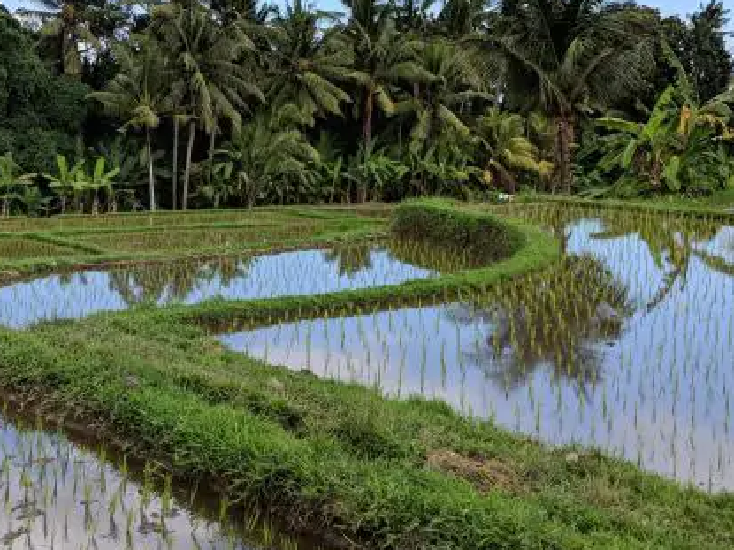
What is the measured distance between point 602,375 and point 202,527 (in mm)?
3755

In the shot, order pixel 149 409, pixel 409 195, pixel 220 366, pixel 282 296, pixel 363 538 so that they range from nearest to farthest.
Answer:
pixel 363 538, pixel 149 409, pixel 220 366, pixel 282 296, pixel 409 195

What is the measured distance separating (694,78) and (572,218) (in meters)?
14.4

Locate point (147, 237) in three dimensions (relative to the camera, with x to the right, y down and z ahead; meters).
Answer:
(-3.42, -0.57, 16.50)

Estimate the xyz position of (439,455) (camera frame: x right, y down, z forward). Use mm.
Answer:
(366, 931, 5740)

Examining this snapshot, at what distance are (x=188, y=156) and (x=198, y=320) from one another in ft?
43.6

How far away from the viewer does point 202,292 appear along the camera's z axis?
11667 mm

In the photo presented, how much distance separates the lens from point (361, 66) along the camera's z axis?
82.2 ft

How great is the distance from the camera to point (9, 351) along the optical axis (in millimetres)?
7679

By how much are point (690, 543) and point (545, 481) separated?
0.94 m

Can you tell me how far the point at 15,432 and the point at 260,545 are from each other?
89.3 inches

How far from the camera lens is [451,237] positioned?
16988mm

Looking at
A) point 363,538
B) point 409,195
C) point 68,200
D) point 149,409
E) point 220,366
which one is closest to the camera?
point 363,538

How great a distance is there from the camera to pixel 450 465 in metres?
5.61

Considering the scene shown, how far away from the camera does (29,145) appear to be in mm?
21436

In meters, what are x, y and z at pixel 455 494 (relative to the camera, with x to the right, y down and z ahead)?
(0.39, 0.99, 5.04)

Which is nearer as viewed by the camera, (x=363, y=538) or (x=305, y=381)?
(x=363, y=538)

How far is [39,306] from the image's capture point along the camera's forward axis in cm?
1062

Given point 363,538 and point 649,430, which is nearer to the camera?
point 363,538

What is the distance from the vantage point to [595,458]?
593cm

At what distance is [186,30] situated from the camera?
21805 mm

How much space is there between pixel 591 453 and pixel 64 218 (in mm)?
15089

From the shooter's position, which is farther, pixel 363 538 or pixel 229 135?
pixel 229 135
